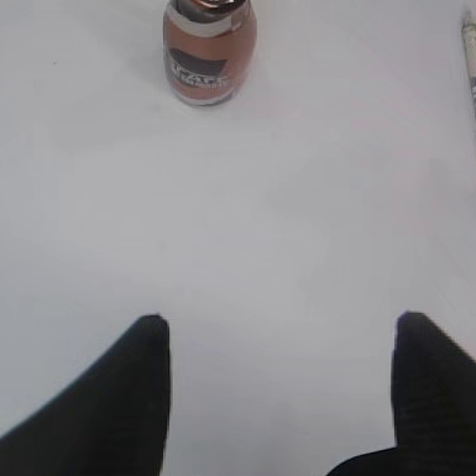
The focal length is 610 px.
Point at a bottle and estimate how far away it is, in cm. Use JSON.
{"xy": [209, 19], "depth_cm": 32.0}
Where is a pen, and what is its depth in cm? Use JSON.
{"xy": [472, 37], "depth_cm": 47.5}
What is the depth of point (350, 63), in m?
0.461
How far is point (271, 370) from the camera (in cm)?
41.9
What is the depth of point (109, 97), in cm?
43.1
